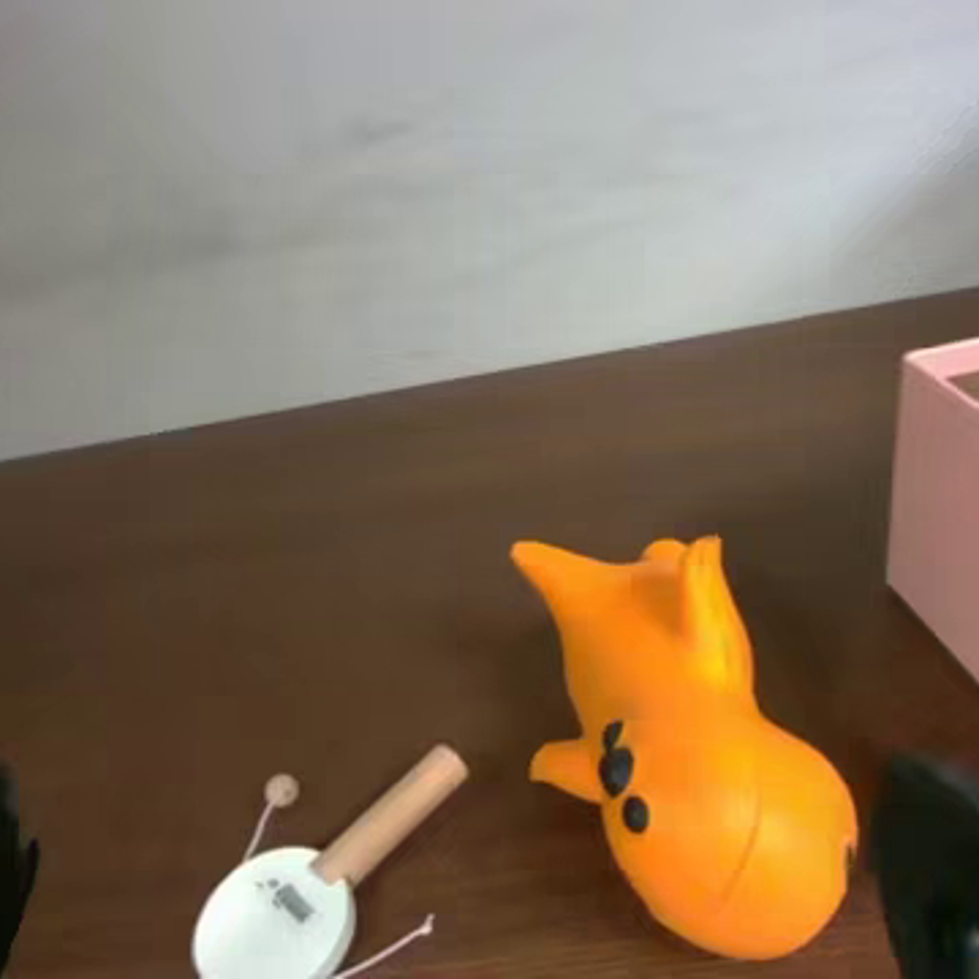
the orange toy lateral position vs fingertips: Right: 65mm.
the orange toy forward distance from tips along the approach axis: 89mm.
